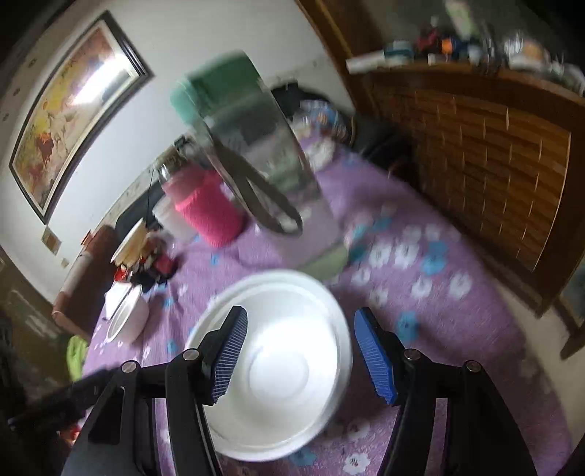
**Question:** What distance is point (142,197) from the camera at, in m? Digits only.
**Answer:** 1.338

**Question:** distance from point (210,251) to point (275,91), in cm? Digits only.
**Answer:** 132.0

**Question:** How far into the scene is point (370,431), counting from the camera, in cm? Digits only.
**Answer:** 11.2

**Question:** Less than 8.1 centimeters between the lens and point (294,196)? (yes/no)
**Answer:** no

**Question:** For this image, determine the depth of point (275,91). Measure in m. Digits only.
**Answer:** 1.188

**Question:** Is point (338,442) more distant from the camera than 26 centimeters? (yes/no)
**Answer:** no

